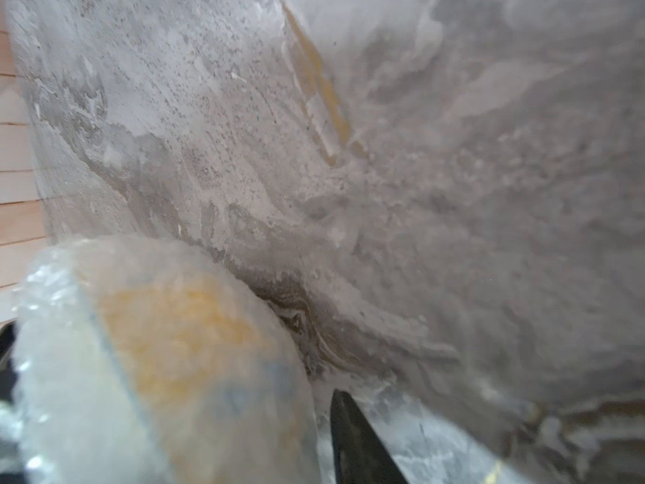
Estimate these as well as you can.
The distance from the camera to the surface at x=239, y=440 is 74 millimeters.
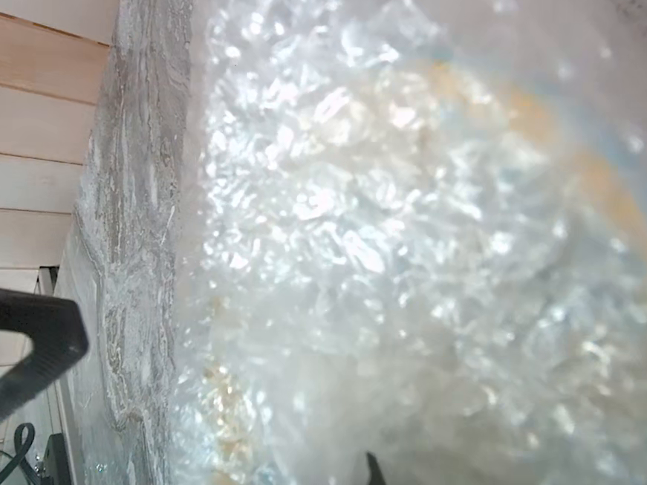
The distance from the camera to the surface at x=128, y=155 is 391 millimeters.
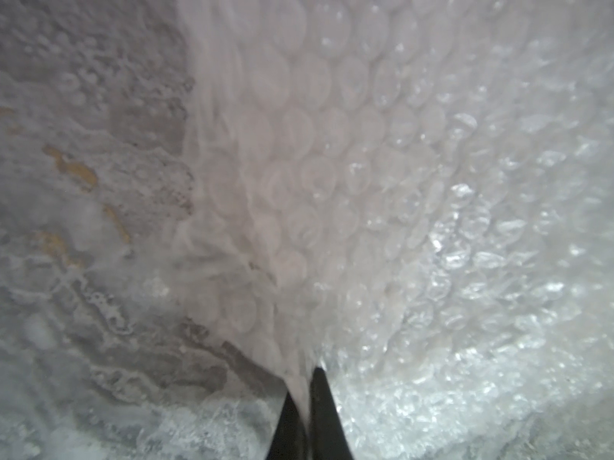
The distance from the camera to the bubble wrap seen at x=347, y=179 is 73 millimeters.
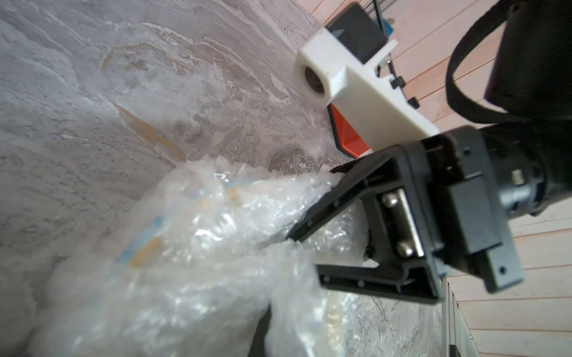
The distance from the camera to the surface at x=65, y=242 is 89 millimeters.
